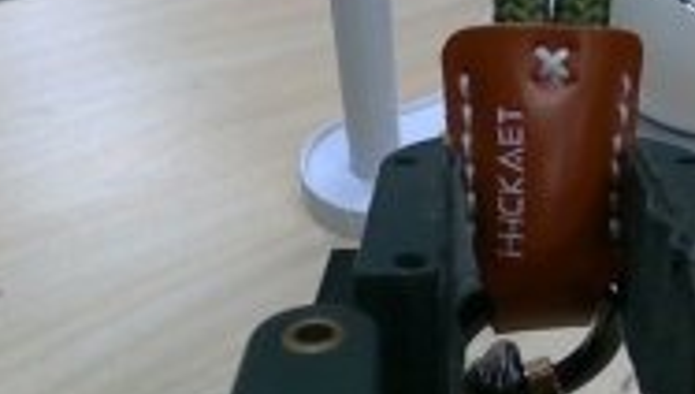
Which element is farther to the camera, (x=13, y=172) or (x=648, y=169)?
(x=13, y=172)

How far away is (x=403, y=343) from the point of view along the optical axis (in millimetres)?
76

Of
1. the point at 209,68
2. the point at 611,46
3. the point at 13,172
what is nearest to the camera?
the point at 611,46

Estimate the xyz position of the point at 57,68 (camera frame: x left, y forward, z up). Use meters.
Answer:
(0.133, 0.398, 0.061)

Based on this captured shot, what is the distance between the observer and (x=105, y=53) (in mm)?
404

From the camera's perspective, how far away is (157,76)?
38.8 cm

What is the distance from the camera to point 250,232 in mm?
314

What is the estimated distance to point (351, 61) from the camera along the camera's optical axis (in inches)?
10.68

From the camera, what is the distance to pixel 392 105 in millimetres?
291

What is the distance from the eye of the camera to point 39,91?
15.21 inches

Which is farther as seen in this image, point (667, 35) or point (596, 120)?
point (667, 35)

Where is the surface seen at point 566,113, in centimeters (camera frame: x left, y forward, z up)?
(-2.4, 8.6, 0.9)

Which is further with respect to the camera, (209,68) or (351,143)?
(209,68)

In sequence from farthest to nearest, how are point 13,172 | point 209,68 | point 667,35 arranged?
1. point 209,68
2. point 13,172
3. point 667,35

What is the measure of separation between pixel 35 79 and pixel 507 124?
1.138 ft

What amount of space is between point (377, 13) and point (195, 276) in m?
0.115

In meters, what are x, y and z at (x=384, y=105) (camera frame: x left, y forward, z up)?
(-0.014, 0.287, 0.033)

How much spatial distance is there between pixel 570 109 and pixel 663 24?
0.639ft

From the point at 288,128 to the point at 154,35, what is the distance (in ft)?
0.337

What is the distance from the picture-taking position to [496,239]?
0.092m

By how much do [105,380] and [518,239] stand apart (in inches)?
8.37

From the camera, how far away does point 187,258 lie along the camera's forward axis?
308 millimetres
